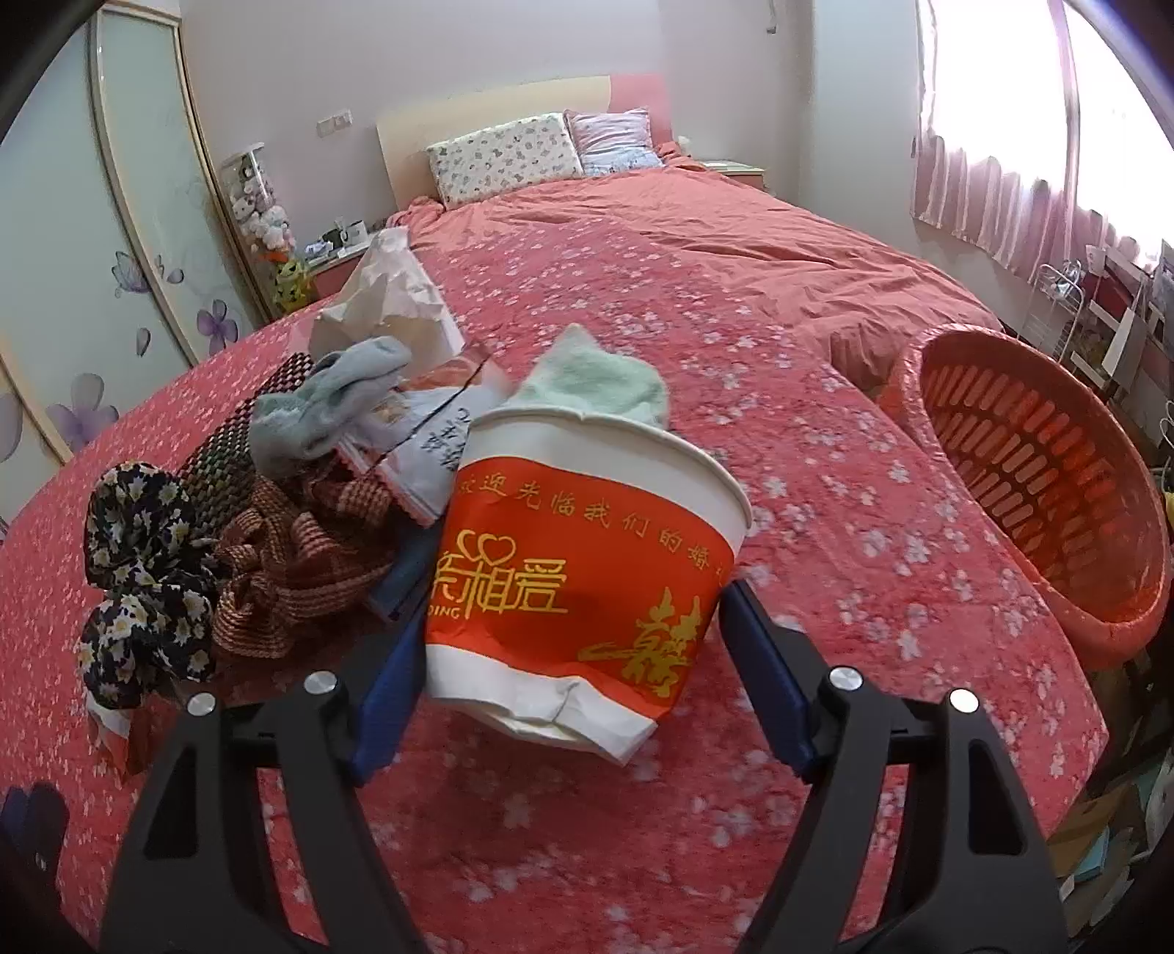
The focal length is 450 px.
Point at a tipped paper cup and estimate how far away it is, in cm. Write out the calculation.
Location: (588, 580)
Opposite edges: (442, 538), (710, 619)
Apparent size = sqrt((710 - 442)**2 + (619 - 538)**2) = 280 px
True size ~ 6.9 cm
Depth = focal length * true size / apparent size = 450 * 6.9 / 280 = 11.1 cm
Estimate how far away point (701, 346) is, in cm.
23.3
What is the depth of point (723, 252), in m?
1.002
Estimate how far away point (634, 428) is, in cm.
11.3
